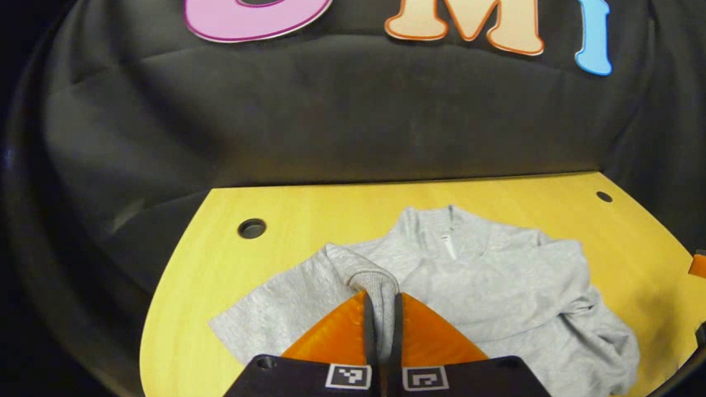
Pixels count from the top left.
estimated depth of the surface at 496,274: 30.5 cm.
deeper of the surface at 555,328 and the surface at 486,137: The surface at 486,137.
viewer distance to the surface at 231,153: 46.0 cm.
more distant: the surface at 370,354 or the surface at 229,242: The surface at 229,242.
the surface at 530,140 observed depth: 47.7 cm.
estimated 3D distance, the surface at 486,137 to the surface at 231,153: 51.3 cm.
